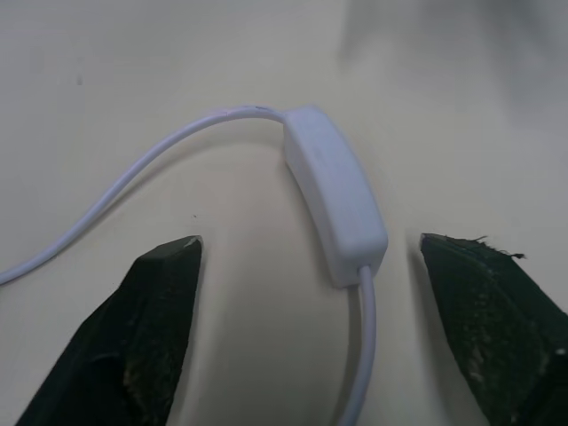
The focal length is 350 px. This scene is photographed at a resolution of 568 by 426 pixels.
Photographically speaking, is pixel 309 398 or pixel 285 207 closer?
pixel 309 398

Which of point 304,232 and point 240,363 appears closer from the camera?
point 240,363

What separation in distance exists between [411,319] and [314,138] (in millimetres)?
61

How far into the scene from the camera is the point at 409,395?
3.44 inches

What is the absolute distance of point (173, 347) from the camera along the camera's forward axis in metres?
0.08

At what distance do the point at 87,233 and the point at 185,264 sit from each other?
2.30 inches

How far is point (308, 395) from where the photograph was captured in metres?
0.09

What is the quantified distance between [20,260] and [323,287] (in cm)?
10.6

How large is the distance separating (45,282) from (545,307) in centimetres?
13.8

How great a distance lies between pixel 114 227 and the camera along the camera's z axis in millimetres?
127

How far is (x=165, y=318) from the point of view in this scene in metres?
0.07

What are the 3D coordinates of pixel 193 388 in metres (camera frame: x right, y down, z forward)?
(-0.024, 0.047, 0.093)

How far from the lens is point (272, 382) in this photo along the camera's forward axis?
0.09 metres

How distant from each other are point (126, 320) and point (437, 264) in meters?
0.08

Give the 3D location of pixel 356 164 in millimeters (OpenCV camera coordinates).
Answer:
(21, -15, 104)

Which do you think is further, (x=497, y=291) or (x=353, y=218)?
(x=353, y=218)

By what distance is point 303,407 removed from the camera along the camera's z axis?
0.294 ft

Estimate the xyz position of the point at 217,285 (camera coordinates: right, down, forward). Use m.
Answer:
(-0.021, 0.022, 0.111)

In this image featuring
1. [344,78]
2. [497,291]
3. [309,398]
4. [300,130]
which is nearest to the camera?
[497,291]

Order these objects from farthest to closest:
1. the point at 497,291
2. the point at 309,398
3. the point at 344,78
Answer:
the point at 344,78 > the point at 309,398 > the point at 497,291

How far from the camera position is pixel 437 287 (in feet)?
0.31

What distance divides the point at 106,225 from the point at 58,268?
21mm

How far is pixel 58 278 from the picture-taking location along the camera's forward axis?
4.59 inches
